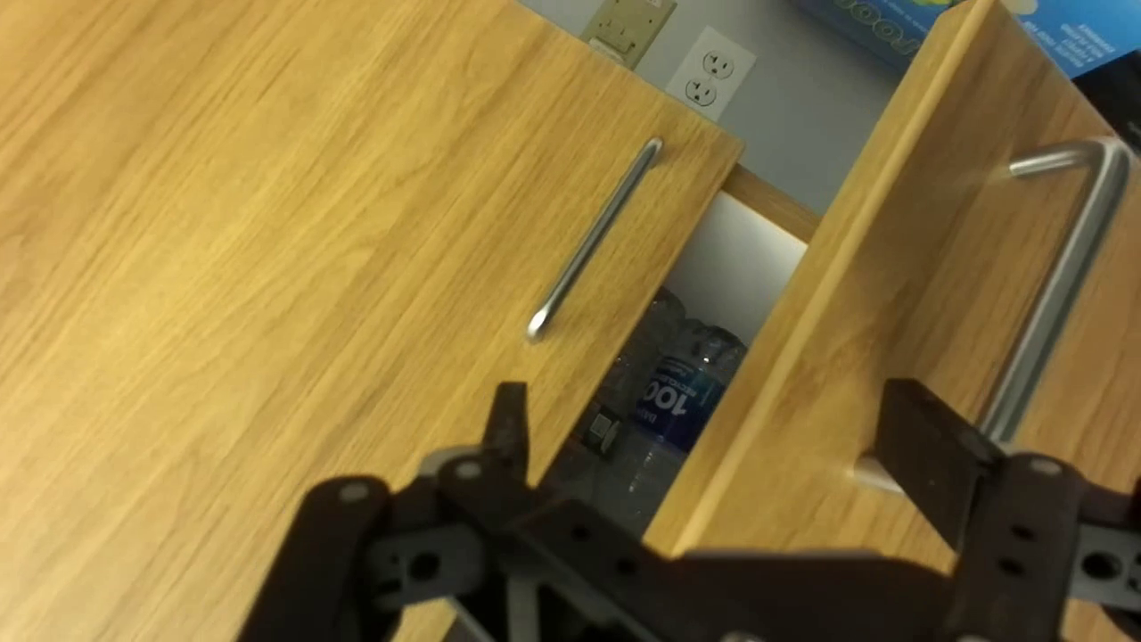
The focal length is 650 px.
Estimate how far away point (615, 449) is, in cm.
51.4
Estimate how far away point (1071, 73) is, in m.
0.550
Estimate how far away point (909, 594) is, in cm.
8.8
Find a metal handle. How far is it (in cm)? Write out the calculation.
Position in the image: (644, 161)
Endpoints: (529, 338), (657, 138)
Apparent span = sqrt((657 - 529)^2 + (338 - 138)^2) = 237 px
True span: about 10.4 cm
Distance from the camera = focal length * true span / apparent span = 650 * 10.4 / 237 = 28.5 cm
